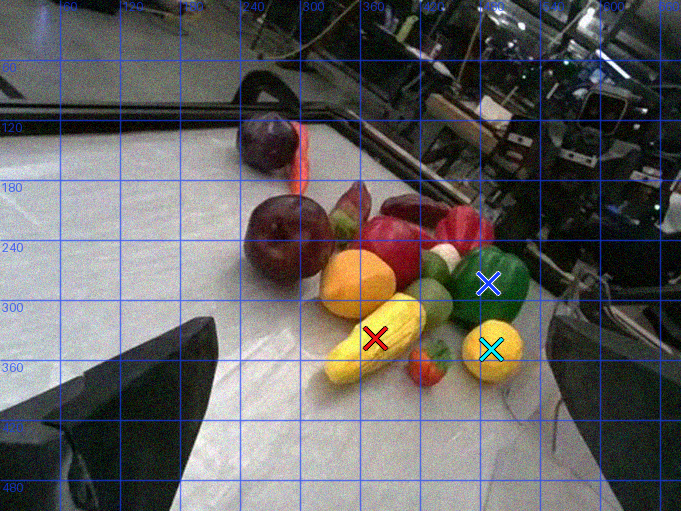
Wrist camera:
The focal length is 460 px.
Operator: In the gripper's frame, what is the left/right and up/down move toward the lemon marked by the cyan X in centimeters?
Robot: Roughly 11.7 centimetres to the right and 14.9 centimetres down.
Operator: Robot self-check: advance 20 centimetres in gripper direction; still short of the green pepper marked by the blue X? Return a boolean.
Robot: True
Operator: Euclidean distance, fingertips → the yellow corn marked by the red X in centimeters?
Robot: About 21.7 centimetres.
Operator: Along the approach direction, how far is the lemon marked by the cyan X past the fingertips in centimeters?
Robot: I'd say 24.4 centimetres.
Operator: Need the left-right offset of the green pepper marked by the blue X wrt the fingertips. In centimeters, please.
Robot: Approximately 12.9 centimetres to the right.
